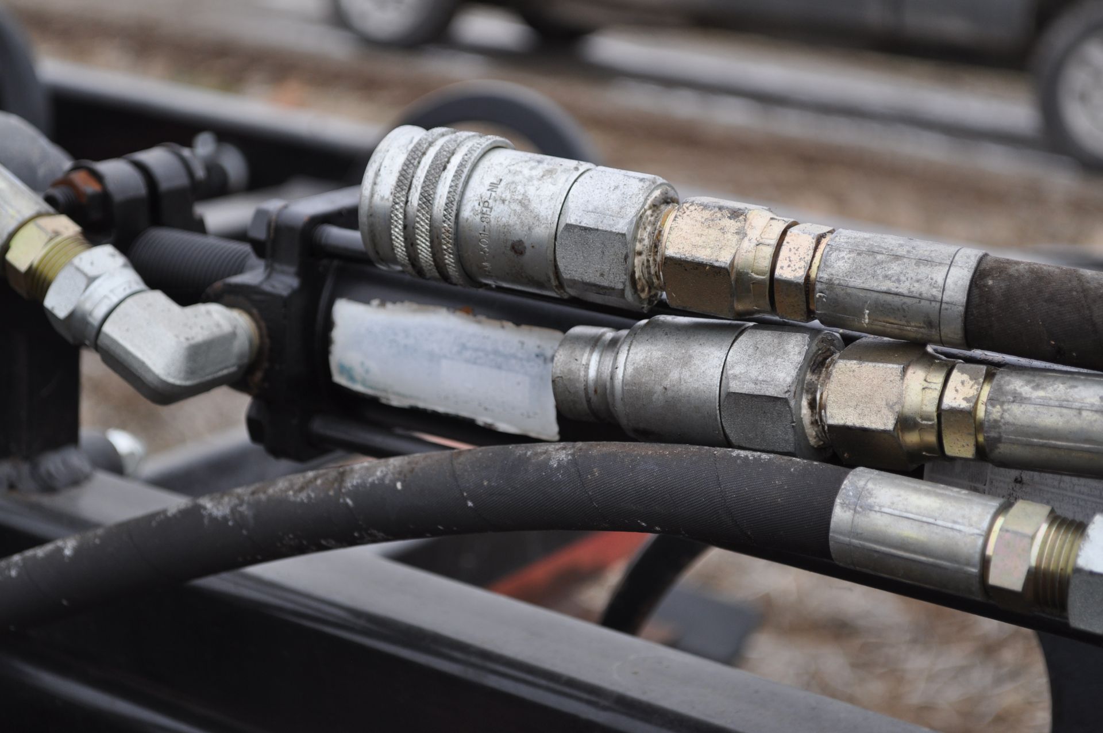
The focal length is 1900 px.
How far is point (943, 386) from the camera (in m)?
0.420
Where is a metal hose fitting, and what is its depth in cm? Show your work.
Position in the image: (510, 217)
Edge pixels: (362, 188), (655, 245)
Apparent size = sqrt((655 - 362)^2 + (245 - 188)^2) = 298 px
True size: about 7.3 cm
Distance from the camera = focal length * true size / apparent size = 1900 * 7.3 / 298 = 46.5 cm
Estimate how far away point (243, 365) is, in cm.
52.5
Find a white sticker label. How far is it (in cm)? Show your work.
Position in the image: (447, 363)
Edge pixels: (332, 334), (551, 390)
Apparent size = sqrt((551 - 332)^2 + (390 - 334)^2) = 226 px
True size: about 6.0 cm
Distance from the camera = focal length * true size / apparent size = 1900 * 6.0 / 226 = 50.4 cm
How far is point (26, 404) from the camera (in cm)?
62.5
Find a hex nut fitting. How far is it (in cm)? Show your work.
Position in the image: (609, 235)
Edge pixels: (594, 302), (624, 171)
Apparent size = sqrt((624 - 594)^2 + (302 - 171)^2) = 134 px
True size: about 3.2 cm
Distance from the camera = focal length * true size / apparent size = 1900 * 3.2 / 134 = 45.4 cm
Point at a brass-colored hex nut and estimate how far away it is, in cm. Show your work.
Position in the image: (720, 256)
Edge pixels: (666, 298), (774, 214)
Apparent size = sqrt((774 - 666)^2 + (298 - 214)^2) = 137 px
True size: about 3.2 cm
Distance from the camera = focal length * true size / apparent size = 1900 * 3.2 / 137 = 44.4 cm
